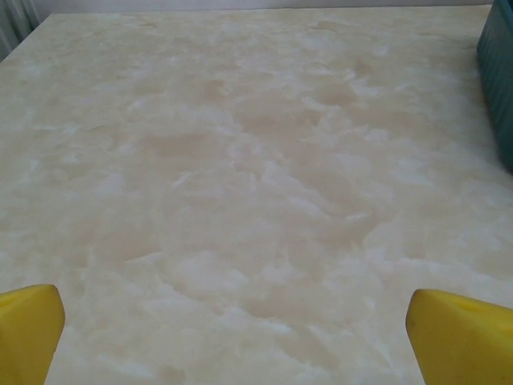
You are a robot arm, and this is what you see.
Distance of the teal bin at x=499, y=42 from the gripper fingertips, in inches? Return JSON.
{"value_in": 12.0}
